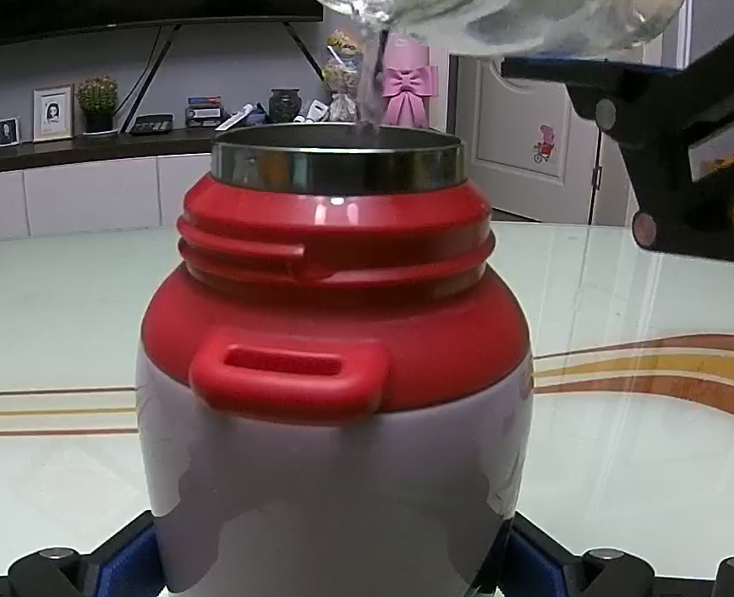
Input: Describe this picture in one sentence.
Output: A red and white flask is held between two gripper jaws at a glossy table while a clear vessel is tipped above it, with a cabinet, some ornaments and a door in the background.
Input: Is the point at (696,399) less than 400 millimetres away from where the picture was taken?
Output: Yep.
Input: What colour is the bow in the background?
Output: Pink
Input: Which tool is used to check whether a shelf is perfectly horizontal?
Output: A spirit level
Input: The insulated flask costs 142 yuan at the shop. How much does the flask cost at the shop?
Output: The flask costs 142 yuan.
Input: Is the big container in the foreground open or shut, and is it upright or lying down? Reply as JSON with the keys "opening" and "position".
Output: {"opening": "open", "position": "upright"}
